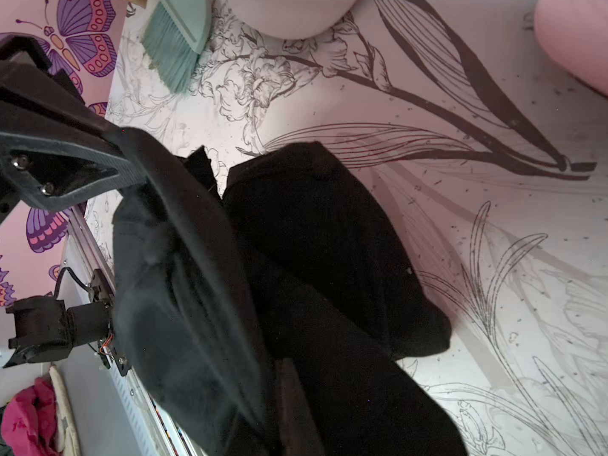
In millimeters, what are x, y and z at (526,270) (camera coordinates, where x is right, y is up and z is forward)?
(127, -22, 184)

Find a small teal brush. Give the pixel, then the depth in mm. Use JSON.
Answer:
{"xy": [179, 30], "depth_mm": 345}

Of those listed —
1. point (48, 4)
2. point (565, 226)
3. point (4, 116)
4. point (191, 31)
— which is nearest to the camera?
point (4, 116)

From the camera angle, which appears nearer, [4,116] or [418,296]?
[4,116]

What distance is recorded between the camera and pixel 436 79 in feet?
0.673

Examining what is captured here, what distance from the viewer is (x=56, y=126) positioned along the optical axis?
0.394 feet

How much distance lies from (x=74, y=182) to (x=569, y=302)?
281 mm

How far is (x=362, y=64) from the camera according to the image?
233mm

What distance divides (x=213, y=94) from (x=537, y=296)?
0.345m

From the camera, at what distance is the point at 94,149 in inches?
4.88

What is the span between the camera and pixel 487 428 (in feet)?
0.646

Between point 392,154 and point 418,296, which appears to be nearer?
point 418,296

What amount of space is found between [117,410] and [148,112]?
0.493 m

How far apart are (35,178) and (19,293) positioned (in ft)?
2.632

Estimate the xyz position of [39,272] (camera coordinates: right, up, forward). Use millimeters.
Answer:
(-682, -107, 668)

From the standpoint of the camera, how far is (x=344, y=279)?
0.599ft

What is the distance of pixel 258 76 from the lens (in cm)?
29.5

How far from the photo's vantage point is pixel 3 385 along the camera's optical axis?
2.106ft
